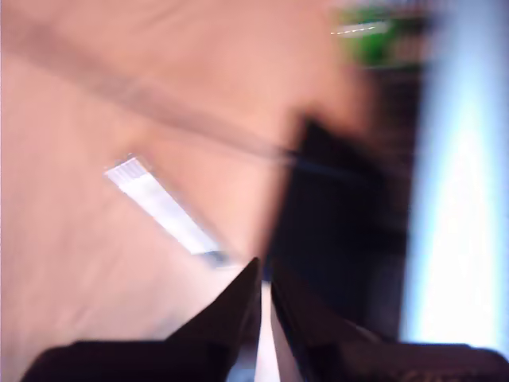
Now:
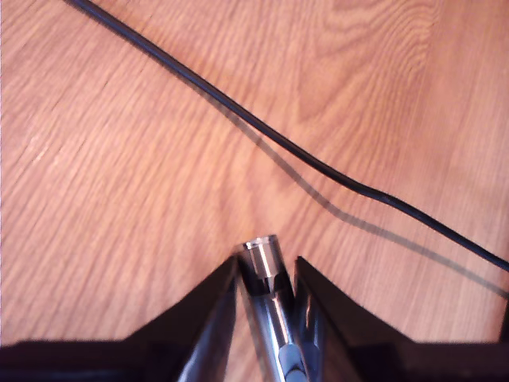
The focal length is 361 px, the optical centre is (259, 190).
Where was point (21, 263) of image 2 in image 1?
out of view
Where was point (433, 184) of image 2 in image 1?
[218, 108]
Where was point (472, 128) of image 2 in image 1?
[245, 66]
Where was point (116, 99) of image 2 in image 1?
out of view
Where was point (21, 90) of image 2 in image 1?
out of view
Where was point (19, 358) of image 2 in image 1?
on the gripper
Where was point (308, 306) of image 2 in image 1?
on the gripper
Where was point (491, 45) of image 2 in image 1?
out of view
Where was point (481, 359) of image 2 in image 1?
on the gripper
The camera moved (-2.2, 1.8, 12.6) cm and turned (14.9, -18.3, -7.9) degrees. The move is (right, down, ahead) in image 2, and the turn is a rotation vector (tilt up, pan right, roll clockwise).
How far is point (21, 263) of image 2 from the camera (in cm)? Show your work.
Match in image 1: out of view, so can't triangulate
Estimated depth ≈ 11.2 cm
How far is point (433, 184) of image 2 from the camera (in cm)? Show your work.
Match in image 1: (218, 108)
Lens distortion: small
Corrected for the turn = (218, 108) rotated by (-14.9, 18.3, 7.9) degrees = (340, 206)
Disparity in x = 340 − 433 = -93 px
Pixels from centre = 340 − 259 = 81 px
Depth = (focal length × move right − pixels from centre × move ahead) ÷ disparity = (361 × (-2.2) − 81 × 12.6) ÷ (-93) = (-794.2 − 1020.6) ÷ (-93) = -1814.8 ÷ (-93) = 19.5 cm
